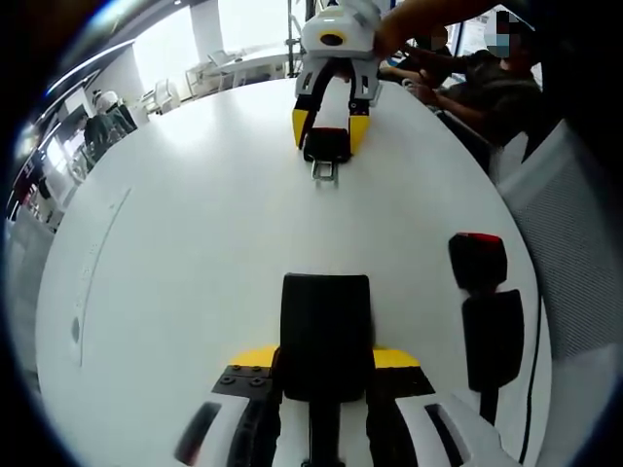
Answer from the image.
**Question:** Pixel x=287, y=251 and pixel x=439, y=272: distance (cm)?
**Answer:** Around 12.6 centimetres

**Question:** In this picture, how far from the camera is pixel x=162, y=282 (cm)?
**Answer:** Around 14.9 centimetres

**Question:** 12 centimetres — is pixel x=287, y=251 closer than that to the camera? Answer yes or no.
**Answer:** No

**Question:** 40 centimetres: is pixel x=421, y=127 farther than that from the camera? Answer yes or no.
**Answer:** No

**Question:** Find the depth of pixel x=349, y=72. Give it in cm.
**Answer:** Around 20.2 centimetres

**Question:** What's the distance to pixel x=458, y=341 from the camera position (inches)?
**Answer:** Around 4.7 inches

